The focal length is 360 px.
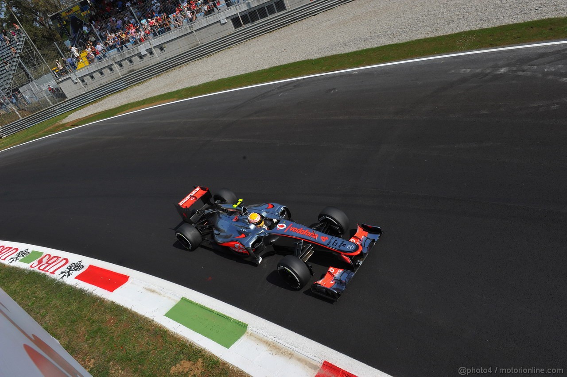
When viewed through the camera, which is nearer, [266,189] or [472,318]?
[472,318]

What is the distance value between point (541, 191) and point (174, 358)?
7449 mm

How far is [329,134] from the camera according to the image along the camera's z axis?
36.3 ft

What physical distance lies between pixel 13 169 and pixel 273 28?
1808 centimetres

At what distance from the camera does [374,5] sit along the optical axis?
21578 millimetres

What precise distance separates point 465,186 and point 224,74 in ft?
55.6

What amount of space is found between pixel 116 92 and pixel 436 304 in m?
28.1

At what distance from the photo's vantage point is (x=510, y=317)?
5223mm

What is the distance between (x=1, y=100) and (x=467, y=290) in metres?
36.6

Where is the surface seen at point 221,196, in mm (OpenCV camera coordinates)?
(-1558, 195, 9008)

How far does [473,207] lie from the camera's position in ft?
23.2

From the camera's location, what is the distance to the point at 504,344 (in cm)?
495

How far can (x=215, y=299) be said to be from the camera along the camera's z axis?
7137mm

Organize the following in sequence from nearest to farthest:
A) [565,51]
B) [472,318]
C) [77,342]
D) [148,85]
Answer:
[472,318], [77,342], [565,51], [148,85]

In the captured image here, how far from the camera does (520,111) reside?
9.06m

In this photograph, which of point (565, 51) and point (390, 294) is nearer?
point (390, 294)

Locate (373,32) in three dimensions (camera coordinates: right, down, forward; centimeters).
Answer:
(454, -784, 1800)

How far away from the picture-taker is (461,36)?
46.9 feet

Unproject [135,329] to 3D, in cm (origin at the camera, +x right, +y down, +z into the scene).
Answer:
(-284, 272, 686)

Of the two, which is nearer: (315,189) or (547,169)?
(547,169)

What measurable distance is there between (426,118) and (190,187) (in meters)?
7.26

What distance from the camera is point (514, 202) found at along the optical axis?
689cm

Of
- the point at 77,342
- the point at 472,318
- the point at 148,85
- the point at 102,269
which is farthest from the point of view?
the point at 148,85
